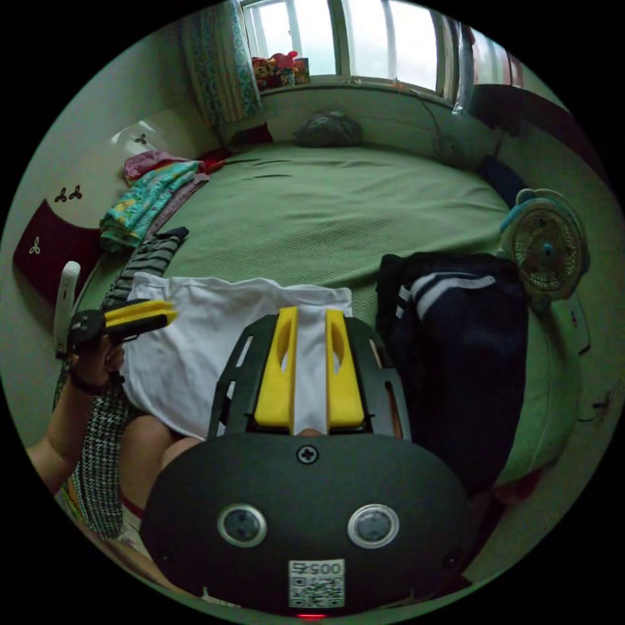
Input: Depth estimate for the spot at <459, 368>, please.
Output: 5.1 inches
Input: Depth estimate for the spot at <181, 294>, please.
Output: 14.0 inches
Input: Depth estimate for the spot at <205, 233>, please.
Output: 17.9 inches
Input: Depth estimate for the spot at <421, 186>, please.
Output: 20.6 inches
